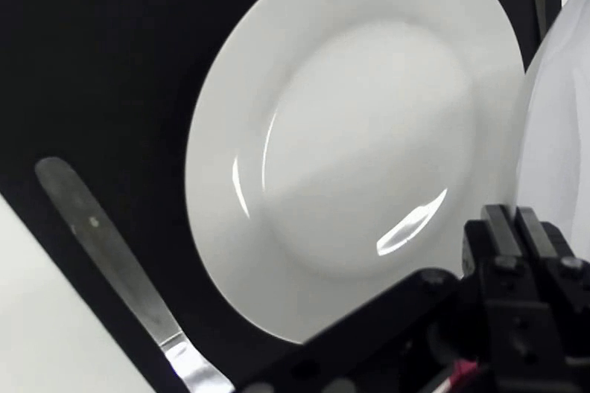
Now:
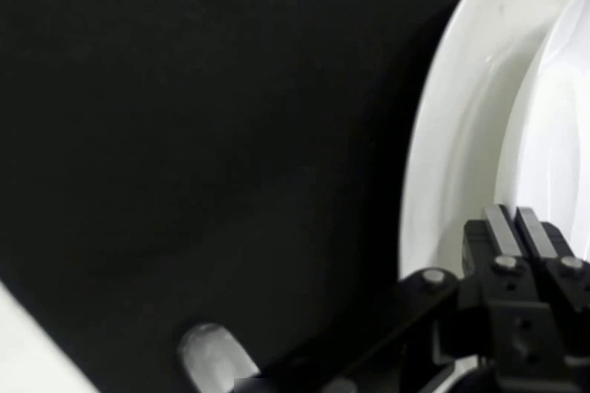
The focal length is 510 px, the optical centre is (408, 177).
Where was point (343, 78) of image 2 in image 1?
[186, 33]
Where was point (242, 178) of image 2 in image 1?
[92, 86]
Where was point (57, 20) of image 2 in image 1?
out of view
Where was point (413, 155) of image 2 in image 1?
[210, 92]
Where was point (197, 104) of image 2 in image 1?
[60, 38]
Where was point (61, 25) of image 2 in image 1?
out of view
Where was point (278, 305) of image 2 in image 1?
[115, 167]
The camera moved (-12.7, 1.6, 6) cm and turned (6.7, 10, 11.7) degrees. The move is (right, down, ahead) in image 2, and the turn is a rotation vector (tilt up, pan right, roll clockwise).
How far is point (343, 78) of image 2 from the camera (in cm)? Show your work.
Match in image 1: (186, 33)
Lens distortion: small
Without the rotation = (186, 33) rotated by (-6.7, -10, -11.7) degrees = (56, 145)
Parallax in x = 56 - 343 = -287 px
Pixels from centre = 56 - 408 = -352 px
Depth = (focal length × move right - pixels from centre × move ahead) / parallax = (510 × (-12.7) - (-352) × 6) / (-287) = (-6477 - (-2112)) / (-287) = -4365 / (-287) = 15.2 cm
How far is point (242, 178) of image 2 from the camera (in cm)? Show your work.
Match in image 1: (92, 86)
Lens distortion: small
Without the rotation = (92, 86) rotated by (-6.7, -10, -11.7) degrees = (-52, 222)
Parallax in x = -52 - 242 = -294 px
Pixels from centre = -52 - 408 = -460 px
Depth = (focal length × move right - pixels from centre × move ahead) / parallax = (510 × (-12.7) - (-460) × 6) / (-294) = (-6477 - (-2760)) / (-294) = -3717 / (-294) = 12.6 cm
